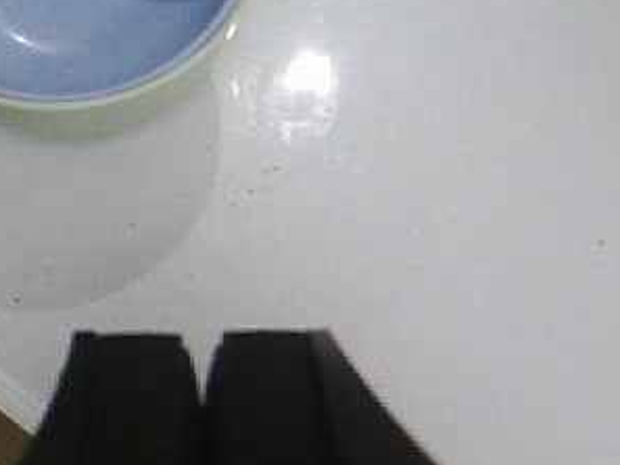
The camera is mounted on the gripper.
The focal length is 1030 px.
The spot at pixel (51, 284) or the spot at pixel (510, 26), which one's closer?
spot at pixel (51, 284)
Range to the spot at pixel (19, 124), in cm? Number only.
34.4
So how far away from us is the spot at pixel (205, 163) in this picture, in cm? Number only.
38.1
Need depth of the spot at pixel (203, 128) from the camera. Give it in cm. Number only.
38.7
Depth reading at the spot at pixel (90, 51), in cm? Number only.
38.2
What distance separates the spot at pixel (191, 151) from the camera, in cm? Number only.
38.3
